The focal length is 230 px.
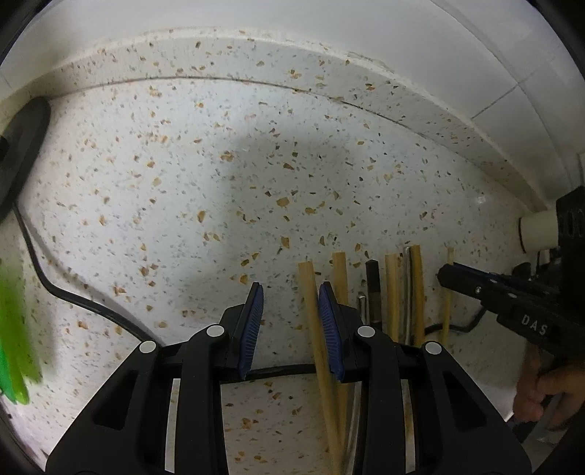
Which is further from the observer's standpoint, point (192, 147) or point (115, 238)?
point (192, 147)

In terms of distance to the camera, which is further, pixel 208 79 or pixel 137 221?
pixel 208 79

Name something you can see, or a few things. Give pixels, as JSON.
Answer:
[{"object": "black cable", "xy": [73, 300]}]

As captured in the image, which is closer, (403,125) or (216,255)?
(216,255)

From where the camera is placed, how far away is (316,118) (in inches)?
6.41

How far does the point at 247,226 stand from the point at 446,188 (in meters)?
0.195

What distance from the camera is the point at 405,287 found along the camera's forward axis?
0.480 feet

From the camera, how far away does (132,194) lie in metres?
0.124

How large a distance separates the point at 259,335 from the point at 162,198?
105 millimetres

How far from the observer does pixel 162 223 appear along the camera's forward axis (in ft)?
0.412

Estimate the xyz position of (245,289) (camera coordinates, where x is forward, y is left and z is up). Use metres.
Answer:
(0.130, 0.026, -0.031)

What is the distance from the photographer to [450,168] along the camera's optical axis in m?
0.192

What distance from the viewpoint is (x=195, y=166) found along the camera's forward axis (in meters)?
0.136

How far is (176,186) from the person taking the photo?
0.431ft

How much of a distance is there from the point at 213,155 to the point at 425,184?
7.08 inches

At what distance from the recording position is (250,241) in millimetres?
136

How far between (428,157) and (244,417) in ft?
0.893

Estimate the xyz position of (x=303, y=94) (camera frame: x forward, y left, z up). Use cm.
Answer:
(16.5, -1.2, 12.2)
